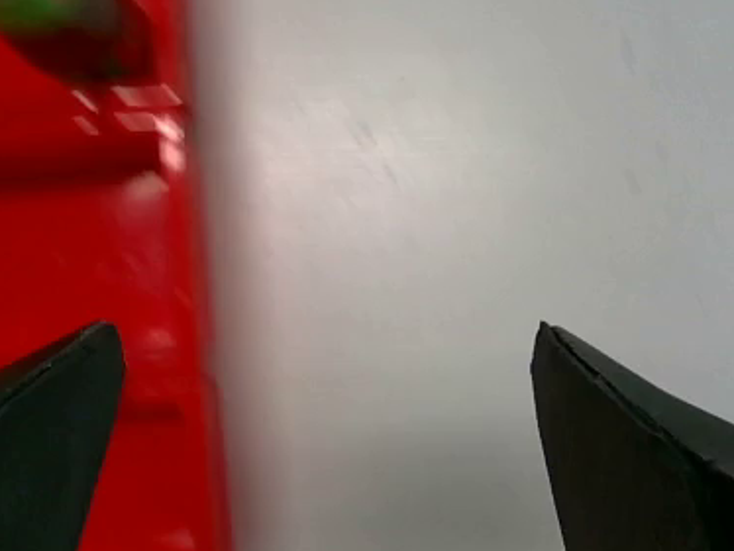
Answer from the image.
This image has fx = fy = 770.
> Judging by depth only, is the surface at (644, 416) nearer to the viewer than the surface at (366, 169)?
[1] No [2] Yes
[2] Yes
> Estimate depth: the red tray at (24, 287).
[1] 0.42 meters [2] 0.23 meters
[1] 0.42 meters
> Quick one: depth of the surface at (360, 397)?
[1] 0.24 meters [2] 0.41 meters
[2] 0.41 meters
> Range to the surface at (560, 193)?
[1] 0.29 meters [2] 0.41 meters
[2] 0.41 meters
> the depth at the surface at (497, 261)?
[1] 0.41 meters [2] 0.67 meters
[1] 0.41 meters
